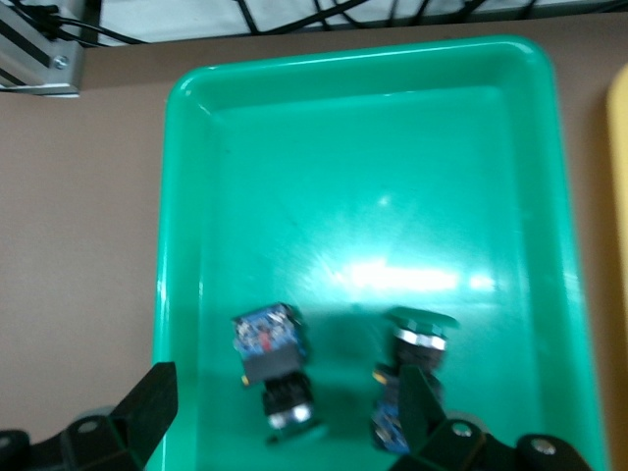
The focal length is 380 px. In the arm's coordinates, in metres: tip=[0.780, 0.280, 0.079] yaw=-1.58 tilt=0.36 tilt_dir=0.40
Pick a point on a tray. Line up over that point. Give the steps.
Tray: at (349, 185)
Going straight down, the gripper lands at: (318, 357)
Gap right in the picture ≈ 0.024 m
Gap up in the picture ≈ 0.112 m
Picture right, in the arm's axes = (cos(yaw), sin(yaw)) = (cos(-1.58), sin(-1.58)) = (-0.009, -1.000)
Picture up, in the arm's axes = (-sin(yaw), cos(yaw)) = (1.000, -0.009)
Move = gap right × picture right + gap up × picture up = 0.024 × (-0.009, -1.000) + 0.112 × (1.000, -0.009) = (0.112, -0.025) m
Target = tip + move = (0.780, 0.280) + (0.112, -0.025) = (0.892, 0.255) m
Length of the move = √(0.112² + (-0.025)²) = 0.115 m
Lined up to begin with (within 0.02 m)? 0.115 ≥ 0.02, so no
